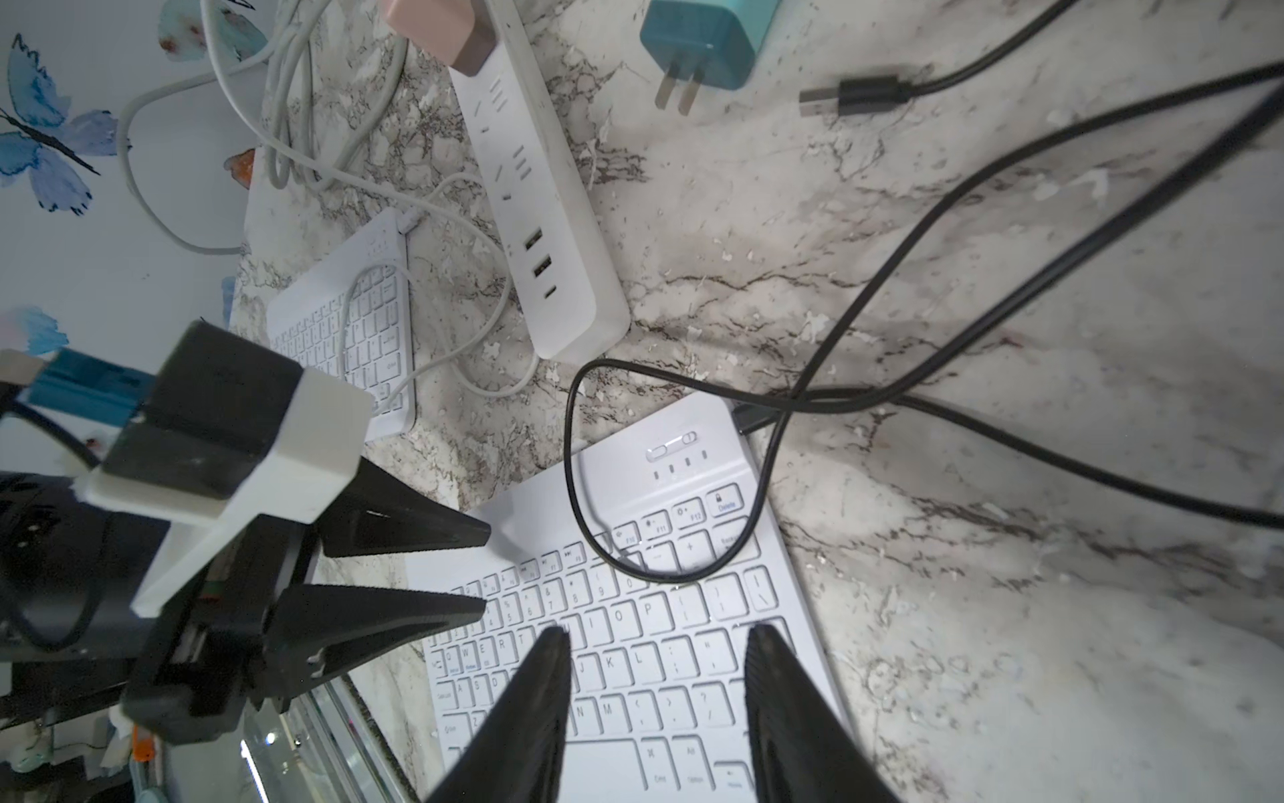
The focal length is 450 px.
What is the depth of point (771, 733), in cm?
7.9
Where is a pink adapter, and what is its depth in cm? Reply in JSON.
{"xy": [445, 29], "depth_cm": 21.0}
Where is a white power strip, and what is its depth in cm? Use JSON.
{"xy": [549, 229], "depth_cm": 20.2}
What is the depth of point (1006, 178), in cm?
13.3
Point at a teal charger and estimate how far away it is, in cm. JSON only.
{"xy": [702, 41], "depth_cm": 16.1}
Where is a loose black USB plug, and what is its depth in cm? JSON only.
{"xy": [855, 94], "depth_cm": 14.7}
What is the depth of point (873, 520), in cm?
15.0
